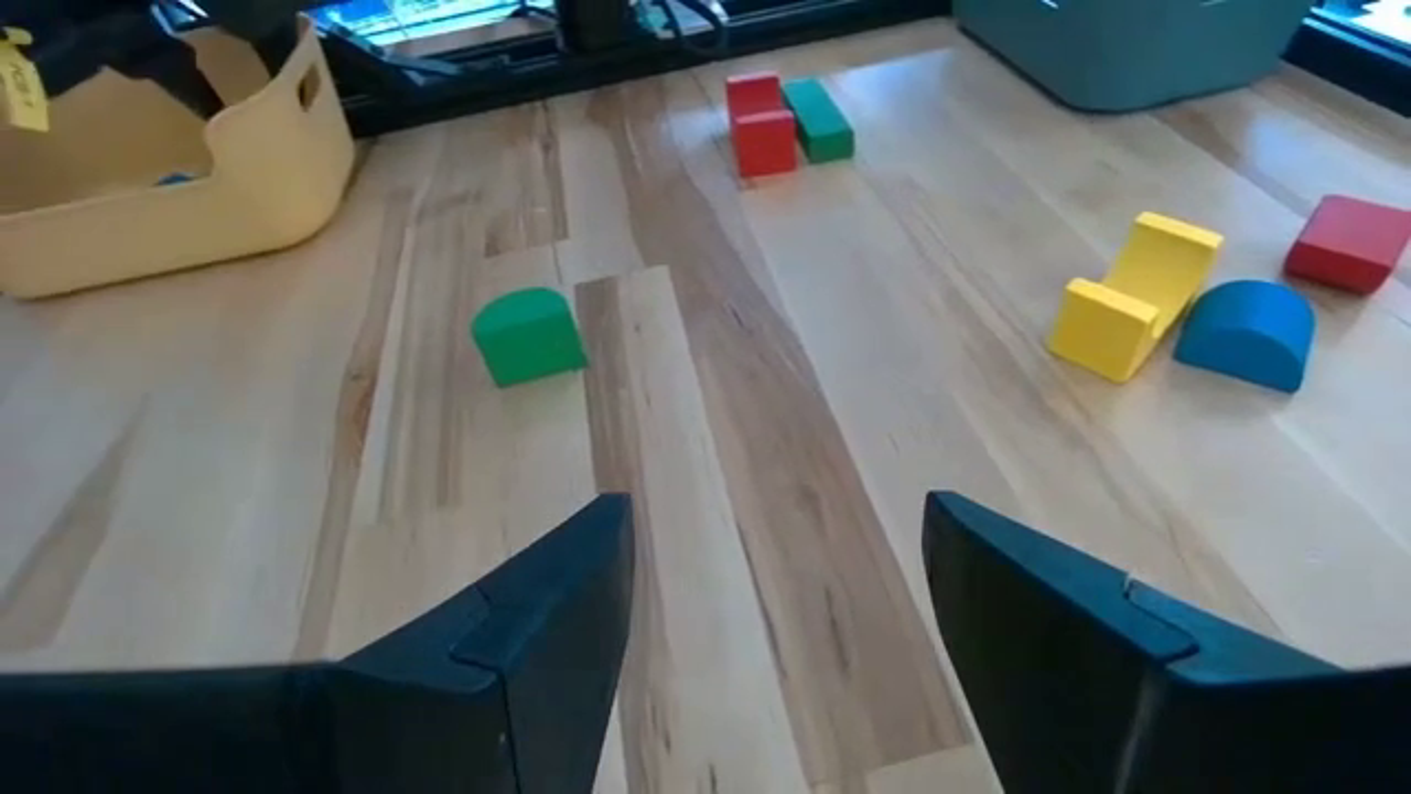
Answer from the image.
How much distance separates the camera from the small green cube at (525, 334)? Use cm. roughly 27.3 centimetres
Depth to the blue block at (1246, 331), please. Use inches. roughly 9.3 inches
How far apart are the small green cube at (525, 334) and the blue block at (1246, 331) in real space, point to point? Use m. roughly 0.251 metres
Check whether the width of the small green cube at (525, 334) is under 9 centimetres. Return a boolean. true
